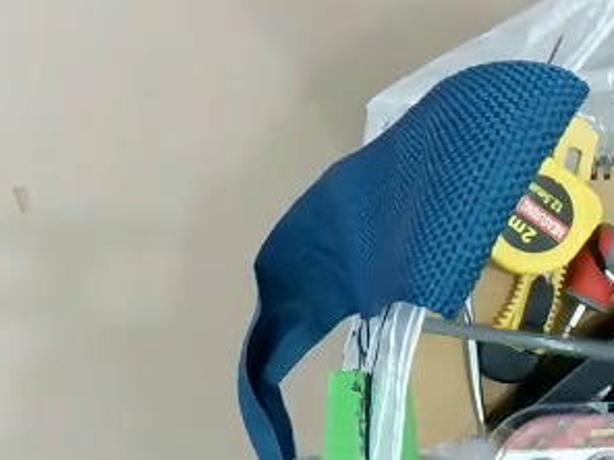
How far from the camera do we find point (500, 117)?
122 mm

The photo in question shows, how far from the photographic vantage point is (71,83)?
39.8cm

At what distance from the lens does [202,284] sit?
396 millimetres

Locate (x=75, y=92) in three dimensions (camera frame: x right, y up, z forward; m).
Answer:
(-0.128, 0.076, 0.398)

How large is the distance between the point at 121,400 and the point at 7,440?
0.222 ft

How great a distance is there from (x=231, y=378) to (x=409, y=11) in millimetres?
231

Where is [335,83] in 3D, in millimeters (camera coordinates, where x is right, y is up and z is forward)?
(15, 82, 417)

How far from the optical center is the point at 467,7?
0.425 meters

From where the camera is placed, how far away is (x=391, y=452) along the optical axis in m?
0.117

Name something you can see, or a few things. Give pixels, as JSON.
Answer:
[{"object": "navy handle", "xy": [413, 197]}]

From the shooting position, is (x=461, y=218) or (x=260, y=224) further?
(x=260, y=224)

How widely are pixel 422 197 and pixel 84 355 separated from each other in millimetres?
301

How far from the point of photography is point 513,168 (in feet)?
0.400

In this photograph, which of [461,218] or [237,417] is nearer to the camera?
[461,218]

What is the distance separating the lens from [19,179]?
38.9 cm

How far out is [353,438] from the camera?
0.124 metres

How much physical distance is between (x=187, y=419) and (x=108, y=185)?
0.431ft
